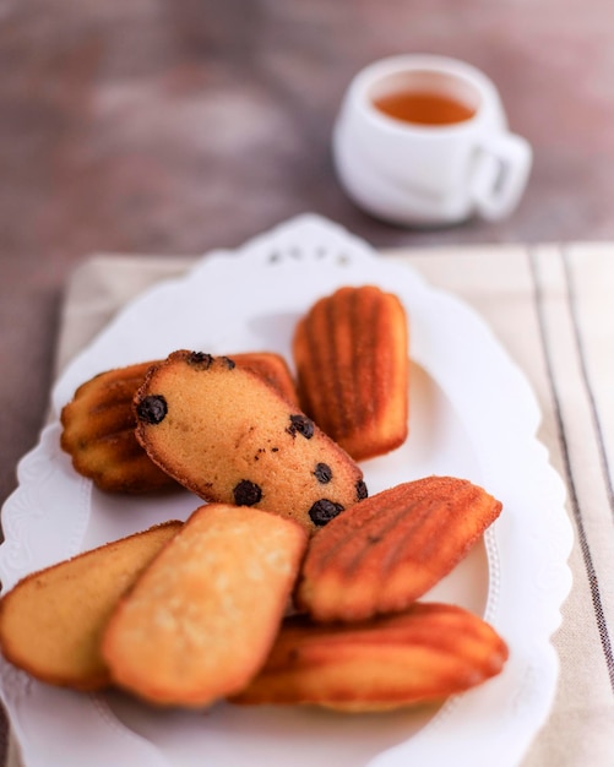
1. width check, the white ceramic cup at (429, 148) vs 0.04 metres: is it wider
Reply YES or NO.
YES.
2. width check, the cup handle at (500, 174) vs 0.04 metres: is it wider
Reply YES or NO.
NO.
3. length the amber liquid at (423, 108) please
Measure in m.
Roughly 0.041 metres.
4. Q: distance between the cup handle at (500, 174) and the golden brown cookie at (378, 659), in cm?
Roughly 24.4 centimetres.
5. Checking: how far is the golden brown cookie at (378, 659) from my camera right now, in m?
Roughly 0.377 metres.
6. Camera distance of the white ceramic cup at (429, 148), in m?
Roughly 0.534 metres.
